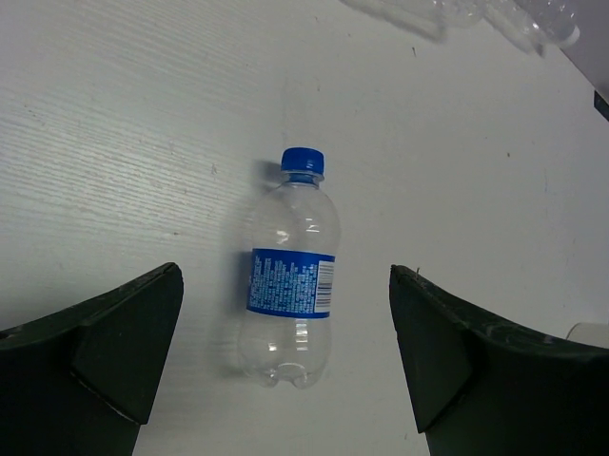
(1) If the bottle @ (284, 337) were tagged 'large' and the blue cap @ (299, 159) tagged 'small', would the tags be wrong?
Solution: No
(2) If the bottle @ (284, 337) were tagged 'large' and the blue cap @ (299, 159) tagged 'small', would the tags be wrong?
Solution: No
